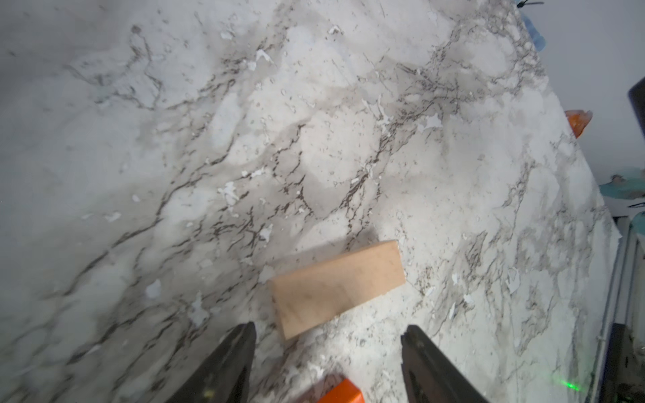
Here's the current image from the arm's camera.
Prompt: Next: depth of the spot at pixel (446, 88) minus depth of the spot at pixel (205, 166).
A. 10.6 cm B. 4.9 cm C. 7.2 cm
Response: A. 10.6 cm

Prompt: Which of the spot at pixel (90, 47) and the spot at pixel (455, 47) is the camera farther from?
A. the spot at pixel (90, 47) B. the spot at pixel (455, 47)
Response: B. the spot at pixel (455, 47)

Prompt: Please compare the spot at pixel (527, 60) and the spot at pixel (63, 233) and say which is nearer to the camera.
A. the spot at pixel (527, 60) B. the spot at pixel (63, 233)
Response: B. the spot at pixel (63, 233)

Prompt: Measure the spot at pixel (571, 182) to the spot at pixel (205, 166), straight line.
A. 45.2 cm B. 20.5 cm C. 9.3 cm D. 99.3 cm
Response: A. 45.2 cm

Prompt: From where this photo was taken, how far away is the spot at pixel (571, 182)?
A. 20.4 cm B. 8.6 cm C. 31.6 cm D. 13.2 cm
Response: C. 31.6 cm

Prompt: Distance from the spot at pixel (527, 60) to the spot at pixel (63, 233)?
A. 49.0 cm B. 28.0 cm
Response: A. 49.0 cm

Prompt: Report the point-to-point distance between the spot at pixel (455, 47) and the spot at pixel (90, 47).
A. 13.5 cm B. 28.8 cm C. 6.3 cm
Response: B. 28.8 cm

